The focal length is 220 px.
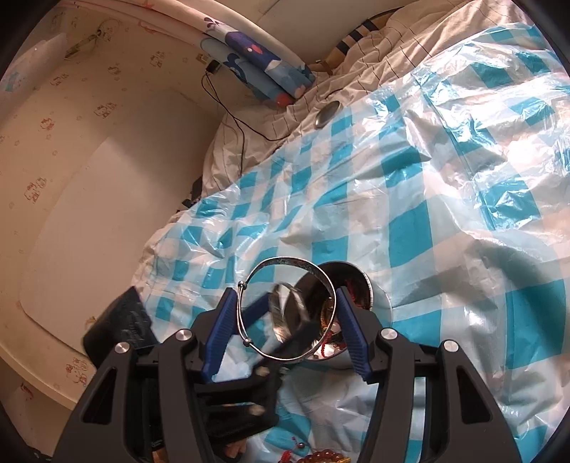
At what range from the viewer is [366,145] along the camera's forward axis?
1.053ft

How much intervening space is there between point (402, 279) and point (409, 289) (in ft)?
0.05

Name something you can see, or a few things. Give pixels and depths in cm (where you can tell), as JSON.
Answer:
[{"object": "blue-and-white checked plastic sheet", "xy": [445, 199], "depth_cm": 16.4}, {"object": "tin", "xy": [369, 285], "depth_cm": 16.4}, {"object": "small metal lid", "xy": [326, 113], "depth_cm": 53.0}, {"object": "wider silver bangle", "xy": [289, 264]}, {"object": "black cable", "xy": [233, 116]}]

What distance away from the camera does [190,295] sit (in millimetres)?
457

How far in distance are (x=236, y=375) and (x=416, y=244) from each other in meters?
0.30

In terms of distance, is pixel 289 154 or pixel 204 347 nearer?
pixel 204 347

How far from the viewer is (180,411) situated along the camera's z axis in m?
0.04

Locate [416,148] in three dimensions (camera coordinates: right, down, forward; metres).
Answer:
(0.171, -0.120, 0.235)

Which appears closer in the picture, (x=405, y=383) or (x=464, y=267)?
(x=405, y=383)

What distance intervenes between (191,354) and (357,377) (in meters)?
0.15

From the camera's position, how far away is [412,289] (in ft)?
0.55

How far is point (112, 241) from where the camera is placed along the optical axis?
2.142 feet

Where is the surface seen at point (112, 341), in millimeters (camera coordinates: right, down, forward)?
(-96, 56, 82)

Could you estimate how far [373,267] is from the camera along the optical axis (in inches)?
8.68

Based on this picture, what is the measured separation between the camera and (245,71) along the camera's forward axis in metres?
0.61

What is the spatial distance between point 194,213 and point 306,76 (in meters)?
0.63

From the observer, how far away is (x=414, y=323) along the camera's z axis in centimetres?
14.8
